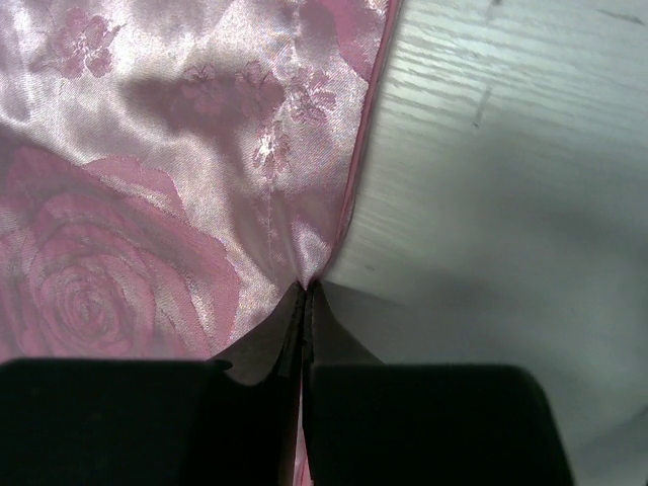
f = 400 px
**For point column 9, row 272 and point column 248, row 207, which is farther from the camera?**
point column 9, row 272

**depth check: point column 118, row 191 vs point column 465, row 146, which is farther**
point column 118, row 191

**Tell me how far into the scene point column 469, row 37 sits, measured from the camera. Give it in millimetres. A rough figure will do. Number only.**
106

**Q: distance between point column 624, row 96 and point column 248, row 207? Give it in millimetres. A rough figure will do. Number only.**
112

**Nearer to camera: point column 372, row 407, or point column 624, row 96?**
point column 372, row 407

